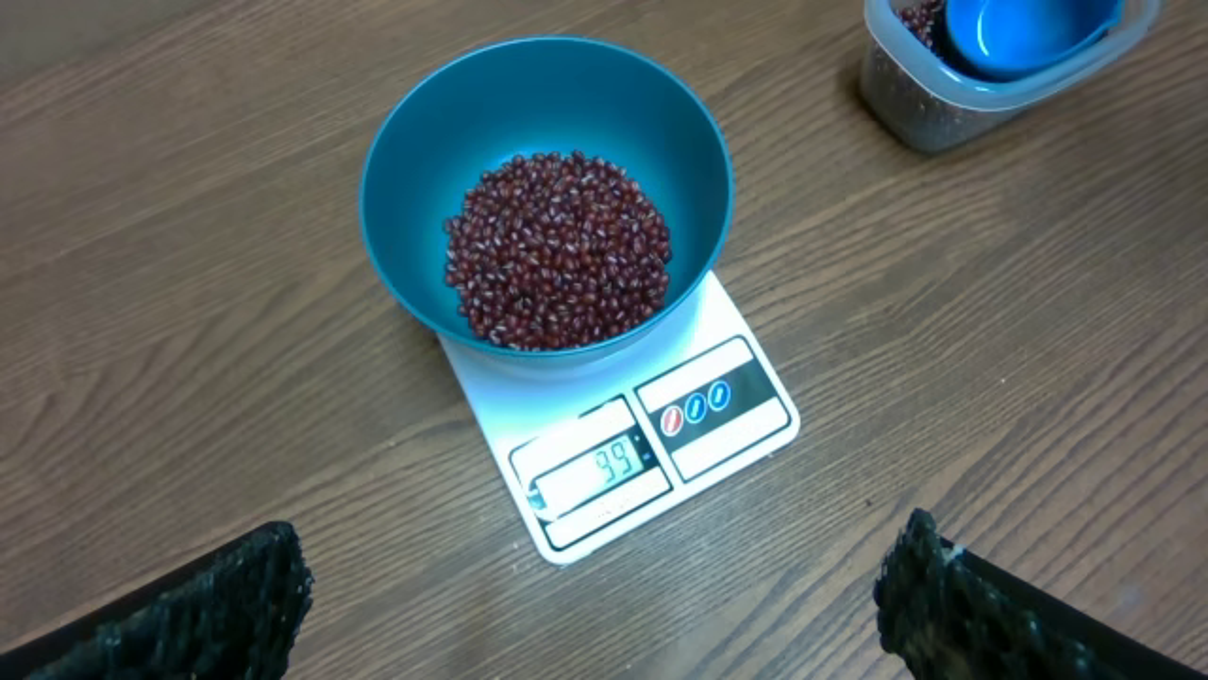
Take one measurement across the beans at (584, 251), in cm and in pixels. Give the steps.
True size ≈ 11.9 cm
Edges: (448, 251), (671, 251)
Size in pixels = 671 − 448 = 223 px
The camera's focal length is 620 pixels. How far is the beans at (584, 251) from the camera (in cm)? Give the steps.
Distance from the camera = focal length × true size ÷ size in pixels = 620 × 11.9 ÷ 223 = 33.1 cm
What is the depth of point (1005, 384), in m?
0.349
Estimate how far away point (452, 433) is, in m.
0.341
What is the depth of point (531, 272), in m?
0.318
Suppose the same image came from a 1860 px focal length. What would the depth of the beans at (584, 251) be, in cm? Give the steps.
Distance from the camera = focal length × true size ÷ size in pixels = 1860 × 11.9 ÷ 223 = 99.3 cm
